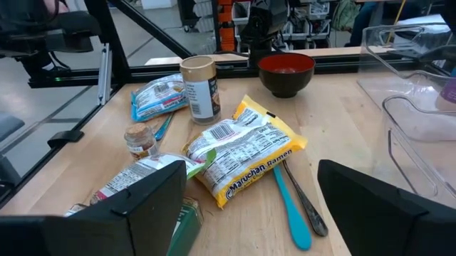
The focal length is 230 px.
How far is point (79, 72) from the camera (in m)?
0.66
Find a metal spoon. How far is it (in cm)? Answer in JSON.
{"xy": [318, 226], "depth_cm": 24.7}
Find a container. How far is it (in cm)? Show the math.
Position in the image: (198, 65)
Endpoints: (196, 56), (205, 124)
Apparent size = sqrt((205 - 196)**2 + (124 - 56)**2) = 69 px
Actual size ~ 12.0 cm
Distance = focal length * actual size / apparent size = 230 * 12.0 / 69 = 40.0 cm
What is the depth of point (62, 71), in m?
0.66
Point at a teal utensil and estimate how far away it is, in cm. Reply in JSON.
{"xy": [300, 231], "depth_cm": 24.3}
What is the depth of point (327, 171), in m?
0.10
